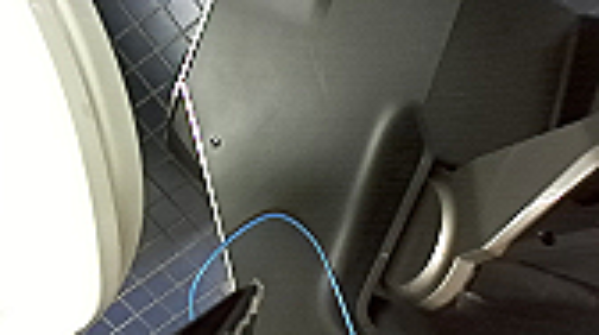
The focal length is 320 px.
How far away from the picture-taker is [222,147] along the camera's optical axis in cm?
29.3

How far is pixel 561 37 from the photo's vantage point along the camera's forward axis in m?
0.39

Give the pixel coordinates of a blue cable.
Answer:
[301,229]

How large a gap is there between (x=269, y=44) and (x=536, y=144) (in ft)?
0.75

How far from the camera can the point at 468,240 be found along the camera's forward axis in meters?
0.23

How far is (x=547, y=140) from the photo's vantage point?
210 mm

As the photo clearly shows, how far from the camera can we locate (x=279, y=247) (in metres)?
0.31

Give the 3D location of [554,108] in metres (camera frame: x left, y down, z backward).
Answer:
(-0.315, -0.082, -0.383)

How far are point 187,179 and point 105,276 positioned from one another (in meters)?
0.45

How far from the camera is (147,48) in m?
0.56

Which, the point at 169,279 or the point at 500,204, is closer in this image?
the point at 500,204

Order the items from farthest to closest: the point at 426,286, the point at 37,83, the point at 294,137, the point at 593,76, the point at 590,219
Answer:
the point at 593,76, the point at 294,137, the point at 426,286, the point at 590,219, the point at 37,83

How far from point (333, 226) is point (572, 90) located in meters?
0.34

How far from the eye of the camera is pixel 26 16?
144 mm

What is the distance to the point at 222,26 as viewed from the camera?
0.937 feet

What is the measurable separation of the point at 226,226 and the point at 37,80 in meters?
0.18

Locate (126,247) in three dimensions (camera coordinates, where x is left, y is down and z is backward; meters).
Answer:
(0.107, 0.046, -0.203)

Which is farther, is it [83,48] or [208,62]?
[208,62]
